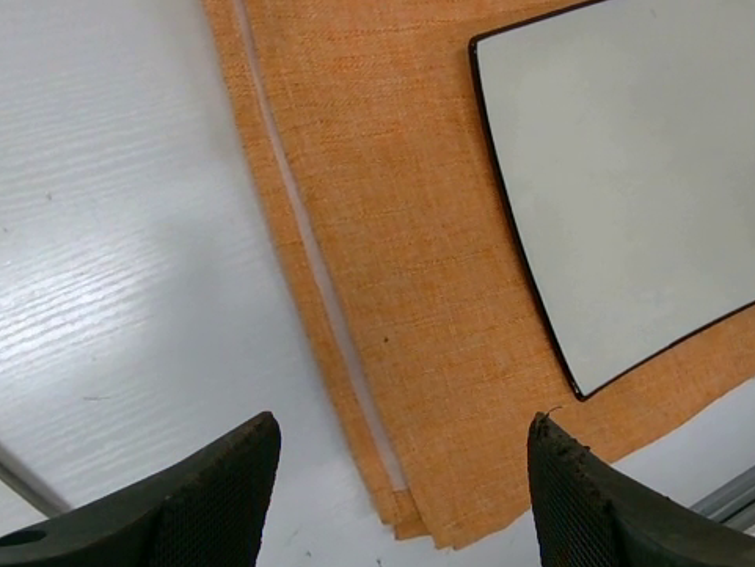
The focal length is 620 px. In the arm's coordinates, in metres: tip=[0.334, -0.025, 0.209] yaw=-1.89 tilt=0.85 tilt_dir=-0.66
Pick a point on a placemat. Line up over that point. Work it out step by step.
Placemat: pixel (363, 62)
Where the gripper would land: (286, 351)
Offset right in the picture ≈ 0.039 m
Offset up in the picture ≈ 0.150 m
Picture right, in the arm's axes = (cos(yaw), sin(yaw)) = (cos(-1.89), sin(-1.89)) = (-0.314, -0.949)
Picture up, in the arm's axes = (-sin(yaw), cos(yaw)) = (0.949, -0.314)
Move = offset right · picture right + offset up · picture up = 0.039 · (-0.314, -0.949) + 0.150 · (0.949, -0.314) = (0.130, -0.084) m
New position = tip + move = (0.334, -0.025) + (0.130, -0.084) = (0.464, -0.109) m
Length of the move = √(0.130² + (-0.084)²) = 0.155 m
Lined up before the move (within 0.02 m)? 0.155 ≥ 0.02, so no
